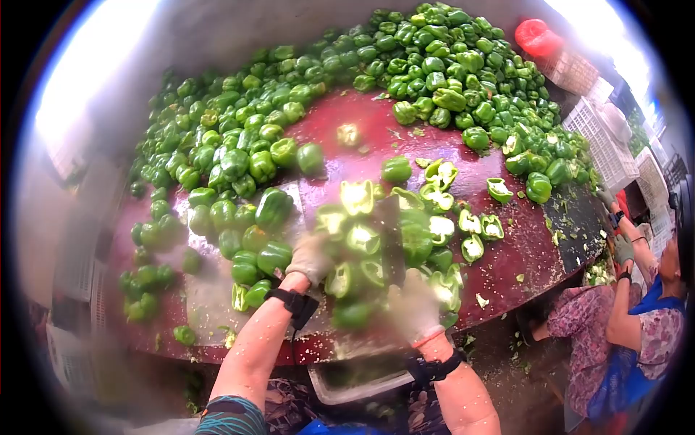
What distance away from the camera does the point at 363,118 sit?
2.271ft

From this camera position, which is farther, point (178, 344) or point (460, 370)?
point (178, 344)

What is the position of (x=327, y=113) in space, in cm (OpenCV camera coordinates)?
(-9.9, -43.0, 72.5)

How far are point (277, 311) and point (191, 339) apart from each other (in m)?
0.360

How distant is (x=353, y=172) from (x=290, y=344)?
18.52 inches

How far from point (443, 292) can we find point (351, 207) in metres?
0.278

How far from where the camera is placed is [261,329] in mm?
302

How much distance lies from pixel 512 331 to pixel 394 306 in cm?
74.3

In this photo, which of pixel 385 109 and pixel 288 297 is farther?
pixel 385 109

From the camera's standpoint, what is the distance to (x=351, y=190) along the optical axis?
51.8 cm

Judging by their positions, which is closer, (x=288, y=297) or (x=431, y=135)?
(x=288, y=297)

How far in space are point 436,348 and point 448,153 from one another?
574 millimetres

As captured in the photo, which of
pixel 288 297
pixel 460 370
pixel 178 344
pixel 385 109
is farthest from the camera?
pixel 385 109

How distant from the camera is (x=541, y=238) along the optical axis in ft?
1.658

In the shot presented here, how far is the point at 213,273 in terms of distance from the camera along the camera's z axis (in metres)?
0.503

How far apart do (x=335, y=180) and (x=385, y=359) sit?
0.477m

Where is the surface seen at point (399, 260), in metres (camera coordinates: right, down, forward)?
(0.074, 0.047, 0.366)

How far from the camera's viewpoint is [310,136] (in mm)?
679

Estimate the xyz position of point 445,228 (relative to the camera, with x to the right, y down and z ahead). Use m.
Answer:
(0.208, -0.010, 0.486)

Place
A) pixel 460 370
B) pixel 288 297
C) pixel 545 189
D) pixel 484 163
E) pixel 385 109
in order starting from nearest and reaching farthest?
pixel 460 370
pixel 288 297
pixel 545 189
pixel 484 163
pixel 385 109

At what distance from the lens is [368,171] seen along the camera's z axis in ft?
1.986

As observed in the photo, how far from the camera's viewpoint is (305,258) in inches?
15.76

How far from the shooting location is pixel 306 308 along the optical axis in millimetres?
396
